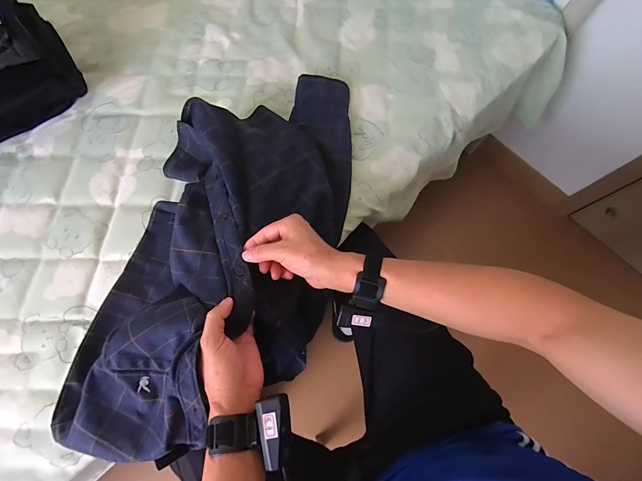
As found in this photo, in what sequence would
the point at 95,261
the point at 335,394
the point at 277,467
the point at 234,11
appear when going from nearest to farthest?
the point at 277,467 → the point at 95,261 → the point at 234,11 → the point at 335,394

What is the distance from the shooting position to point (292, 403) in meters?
1.004

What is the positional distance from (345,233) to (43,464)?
0.574m

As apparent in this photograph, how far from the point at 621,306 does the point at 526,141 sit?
82.9cm

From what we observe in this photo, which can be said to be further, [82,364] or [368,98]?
[368,98]

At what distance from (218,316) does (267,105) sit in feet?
1.570

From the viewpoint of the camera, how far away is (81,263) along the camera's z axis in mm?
560

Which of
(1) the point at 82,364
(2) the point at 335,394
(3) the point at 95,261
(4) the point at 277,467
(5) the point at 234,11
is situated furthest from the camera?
(2) the point at 335,394

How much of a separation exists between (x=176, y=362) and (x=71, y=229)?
398 millimetres

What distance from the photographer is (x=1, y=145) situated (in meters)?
0.644

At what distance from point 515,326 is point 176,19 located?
3.036 feet

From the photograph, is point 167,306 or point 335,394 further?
point 335,394

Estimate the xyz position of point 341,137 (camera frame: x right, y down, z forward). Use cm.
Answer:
(4.1, -20.4, 62.6)

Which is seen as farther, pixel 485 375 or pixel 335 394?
pixel 335 394

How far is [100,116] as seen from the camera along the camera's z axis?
0.661 meters

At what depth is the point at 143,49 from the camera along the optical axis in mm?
724

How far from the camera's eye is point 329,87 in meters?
0.645

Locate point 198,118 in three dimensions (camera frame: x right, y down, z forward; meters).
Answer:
(-0.211, -0.210, 0.546)

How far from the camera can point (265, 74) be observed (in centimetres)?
71.1

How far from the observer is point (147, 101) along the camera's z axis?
68.2 cm

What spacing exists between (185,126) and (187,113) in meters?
0.025

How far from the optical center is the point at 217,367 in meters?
0.361

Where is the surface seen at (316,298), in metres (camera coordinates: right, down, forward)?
(-0.007, 0.096, 0.522)
